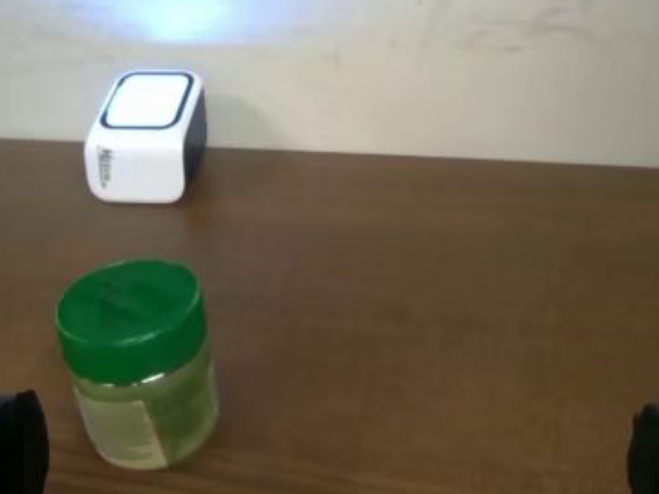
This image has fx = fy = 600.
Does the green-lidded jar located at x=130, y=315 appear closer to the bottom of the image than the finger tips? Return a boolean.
False
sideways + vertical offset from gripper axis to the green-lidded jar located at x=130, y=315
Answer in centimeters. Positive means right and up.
[-8.5, -7.8]
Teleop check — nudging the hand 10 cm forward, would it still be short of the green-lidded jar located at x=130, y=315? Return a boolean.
True
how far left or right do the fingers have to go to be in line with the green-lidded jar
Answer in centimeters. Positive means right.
-8.5
